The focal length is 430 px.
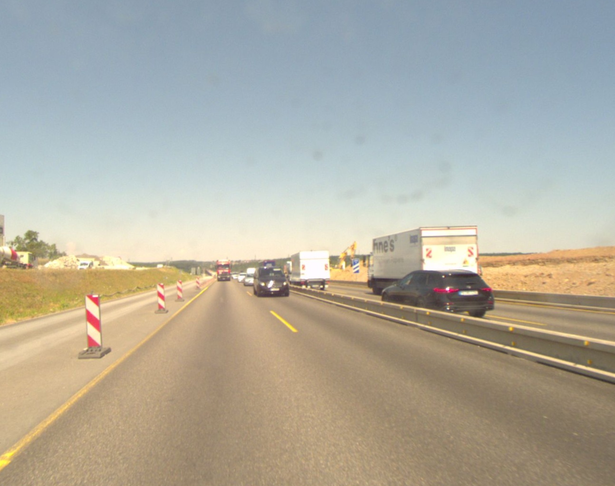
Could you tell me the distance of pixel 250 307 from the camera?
63.7ft

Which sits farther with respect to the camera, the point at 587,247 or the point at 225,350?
the point at 587,247

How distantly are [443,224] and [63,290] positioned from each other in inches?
1001

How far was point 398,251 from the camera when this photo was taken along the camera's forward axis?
23.2 meters

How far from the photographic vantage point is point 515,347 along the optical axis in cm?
803

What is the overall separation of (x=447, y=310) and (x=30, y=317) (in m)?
16.2

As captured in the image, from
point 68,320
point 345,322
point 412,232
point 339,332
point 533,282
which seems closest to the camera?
point 339,332

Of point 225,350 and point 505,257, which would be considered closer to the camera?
point 225,350

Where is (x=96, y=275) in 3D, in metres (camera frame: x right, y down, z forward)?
(-21.75, 3.27, 40.90)

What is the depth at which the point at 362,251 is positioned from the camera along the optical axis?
46805 mm

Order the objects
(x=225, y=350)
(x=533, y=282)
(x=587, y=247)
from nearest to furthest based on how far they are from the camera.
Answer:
1. (x=225, y=350)
2. (x=533, y=282)
3. (x=587, y=247)

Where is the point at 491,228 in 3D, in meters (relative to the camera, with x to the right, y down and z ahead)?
(7.45, -0.54, 20.37)

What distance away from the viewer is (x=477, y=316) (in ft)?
38.2

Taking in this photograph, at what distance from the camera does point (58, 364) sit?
7428 millimetres

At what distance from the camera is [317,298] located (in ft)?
75.4

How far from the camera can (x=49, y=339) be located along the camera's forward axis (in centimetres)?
1043

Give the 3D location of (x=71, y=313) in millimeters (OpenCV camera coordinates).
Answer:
(-10721, 3147, 17713)

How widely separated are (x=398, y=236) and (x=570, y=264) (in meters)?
42.3

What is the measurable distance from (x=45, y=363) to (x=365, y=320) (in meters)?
9.57

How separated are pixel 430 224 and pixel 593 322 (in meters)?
7.41

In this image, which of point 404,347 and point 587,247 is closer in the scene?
point 404,347

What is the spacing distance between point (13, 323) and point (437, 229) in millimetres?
17635

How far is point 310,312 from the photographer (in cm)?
1697
